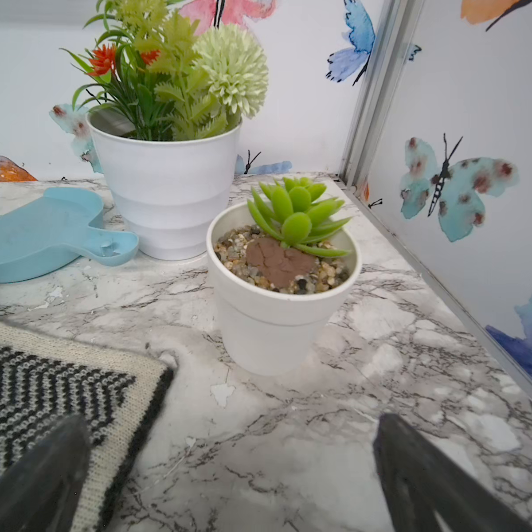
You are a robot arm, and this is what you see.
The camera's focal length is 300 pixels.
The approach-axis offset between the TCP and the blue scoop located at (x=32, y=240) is 209 millimeters.
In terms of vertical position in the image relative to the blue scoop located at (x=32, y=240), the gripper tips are further down.
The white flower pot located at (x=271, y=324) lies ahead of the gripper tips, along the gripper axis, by 69 millimeters.
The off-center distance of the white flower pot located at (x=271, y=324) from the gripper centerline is 24 millimeters right.
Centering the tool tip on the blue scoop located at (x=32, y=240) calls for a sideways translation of 194 millimeters left.
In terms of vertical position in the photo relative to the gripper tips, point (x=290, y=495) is further down.
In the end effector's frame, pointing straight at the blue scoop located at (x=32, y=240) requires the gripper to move down.
